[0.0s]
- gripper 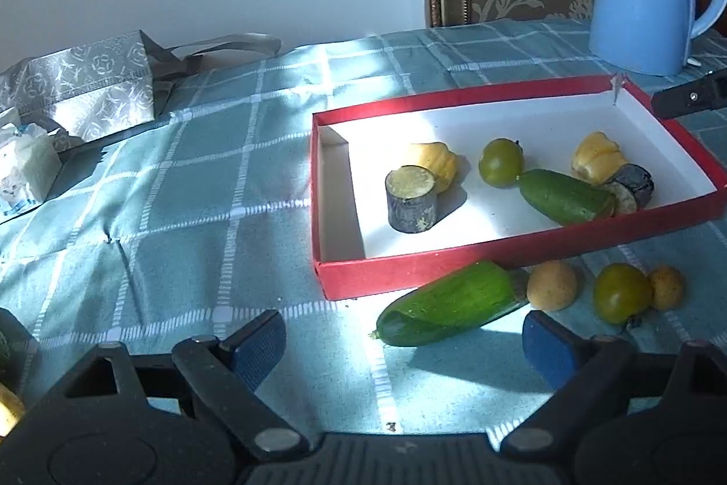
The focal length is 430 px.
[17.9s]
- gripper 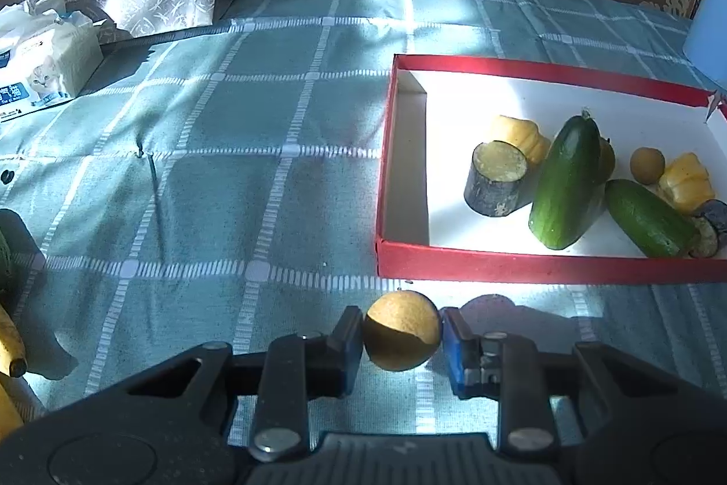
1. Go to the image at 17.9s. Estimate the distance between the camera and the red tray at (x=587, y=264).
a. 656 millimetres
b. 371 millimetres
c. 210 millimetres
c
